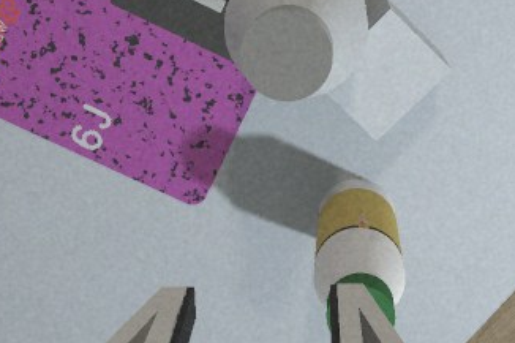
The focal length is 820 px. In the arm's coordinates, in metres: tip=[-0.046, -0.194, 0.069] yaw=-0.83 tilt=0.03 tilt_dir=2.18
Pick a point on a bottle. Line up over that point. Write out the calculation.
Bottle: pixel (294, 33)
Spot straight below the gripper: (305, 87)
Error right in the image ~ -0.001 m
Error up in the image ~ 0.025 m
Image right, in the arm's axes = (cos(yaw), sin(yaw)) = (cos(-0.83), sin(-0.83)) = (0.675, -0.738)
Image up, in the arm's axes = (-sin(yaw), cos(yaw)) = (0.738, 0.675)
Move = error right * image right + error up * image up = -0.001 * (0.675, -0.738) + 0.025 * (0.738, 0.675) = (0.018, 0.018) m
Goal = tip + move = (-0.046, -0.194) + (0.018, 0.018) = (-0.028, -0.176) m
Distance to move = sqrt(0.018**2 + 0.018**2) = 0.025 m
Lined up to begin with (within 0.02 m)? 0.025 >= 0.02, so no
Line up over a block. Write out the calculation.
Block: pixel (389, 71)
Spot straight below the gripper: (305, 87)
Error right in the image ~ 0.037 m
Error up in the image ~ -0.016 m
Image right, in the arm's axes = (cos(yaw), sin(yaw)) = (cos(-0.83), sin(-0.83)) = (0.675, -0.738)
Image up, in the arm's axes = (-sin(yaw), cos(yaw)) = (0.738, 0.675)
Move = error right * image right + error up * image up = 0.037 * (0.675, -0.738) + (-0.016) * (0.738, 0.675) = (0.013, -0.038) m
Goal = tip + move = (-0.046, -0.194) + (0.013, -0.038) = (-0.033, -0.232) m
Distance to move = sqrt(0.013**2 + (-0.038)**2) = 0.040 m
Lined up to begin with (within 0.02 m)? 0.040 >= 0.02, so no
